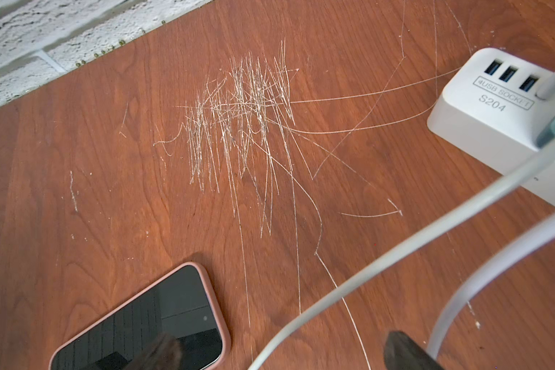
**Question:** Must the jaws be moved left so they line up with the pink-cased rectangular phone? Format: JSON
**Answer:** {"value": true}

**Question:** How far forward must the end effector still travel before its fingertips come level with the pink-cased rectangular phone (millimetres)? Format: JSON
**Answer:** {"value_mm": 59}

